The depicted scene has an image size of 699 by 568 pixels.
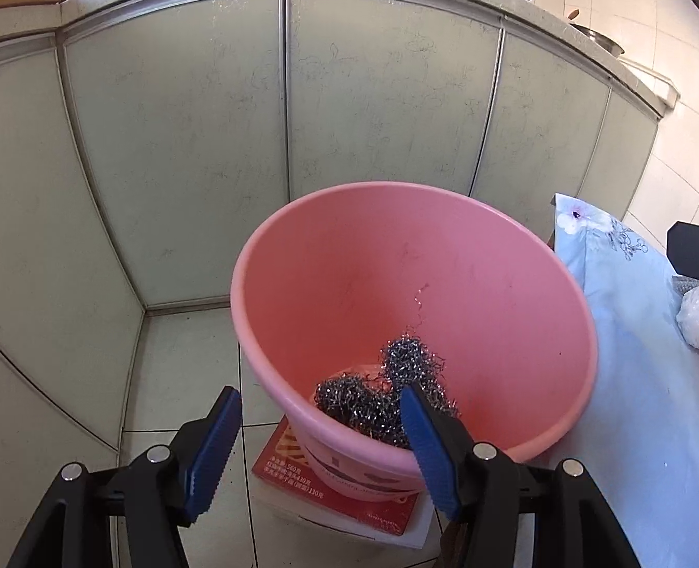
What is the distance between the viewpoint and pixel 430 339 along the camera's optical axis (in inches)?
12.95

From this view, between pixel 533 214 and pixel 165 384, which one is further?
pixel 533 214

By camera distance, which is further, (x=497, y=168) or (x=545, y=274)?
(x=497, y=168)

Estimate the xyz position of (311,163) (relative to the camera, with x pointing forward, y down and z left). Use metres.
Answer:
(0.551, -0.220, 0.066)

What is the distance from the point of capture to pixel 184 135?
447 mm

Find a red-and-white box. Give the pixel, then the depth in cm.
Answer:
[369,514], 26.7 cm

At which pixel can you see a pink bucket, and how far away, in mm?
(377, 248), 290 mm

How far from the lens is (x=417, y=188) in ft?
0.849

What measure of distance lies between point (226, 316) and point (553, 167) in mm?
904

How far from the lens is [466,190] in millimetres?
665

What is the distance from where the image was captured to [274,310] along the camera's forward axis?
215mm

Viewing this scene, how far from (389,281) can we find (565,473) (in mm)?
259

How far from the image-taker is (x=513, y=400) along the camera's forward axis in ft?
0.686

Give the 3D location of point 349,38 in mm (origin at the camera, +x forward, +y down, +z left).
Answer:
(405, -398, -10)

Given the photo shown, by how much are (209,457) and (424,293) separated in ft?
0.874

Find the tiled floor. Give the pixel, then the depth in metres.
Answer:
[181, 363], 0.623 metres

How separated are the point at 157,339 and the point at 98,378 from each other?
23.7cm

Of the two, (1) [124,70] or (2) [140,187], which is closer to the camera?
(1) [124,70]

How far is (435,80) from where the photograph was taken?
480 mm

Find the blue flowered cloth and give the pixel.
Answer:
(646, 399)

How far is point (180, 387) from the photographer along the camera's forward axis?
1.912ft
